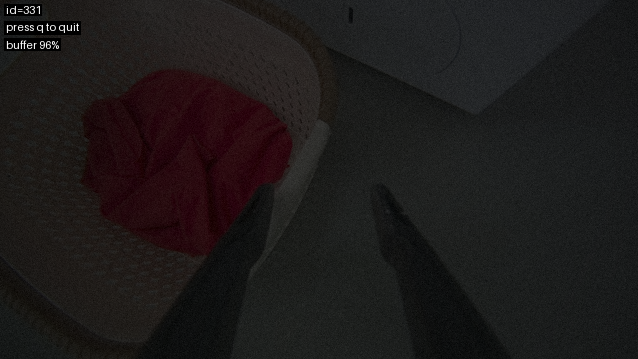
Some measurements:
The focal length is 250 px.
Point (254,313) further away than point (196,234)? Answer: yes
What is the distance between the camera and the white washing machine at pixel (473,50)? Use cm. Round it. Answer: 22 cm.
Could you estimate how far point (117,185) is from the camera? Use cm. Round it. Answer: 27 cm.
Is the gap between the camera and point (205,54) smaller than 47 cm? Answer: yes
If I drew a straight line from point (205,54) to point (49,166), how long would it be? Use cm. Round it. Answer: Looks like 22 cm.
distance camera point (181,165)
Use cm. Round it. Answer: Its depth is about 26 cm.
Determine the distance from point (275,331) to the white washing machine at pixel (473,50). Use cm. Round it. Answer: Close to 36 cm.
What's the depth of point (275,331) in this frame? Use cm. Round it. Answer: It's about 29 cm away.
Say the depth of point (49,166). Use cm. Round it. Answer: Roughly 26 cm from the viewpoint.
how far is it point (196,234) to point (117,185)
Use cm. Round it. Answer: Around 12 cm.
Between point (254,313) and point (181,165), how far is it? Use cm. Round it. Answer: I get 19 cm.
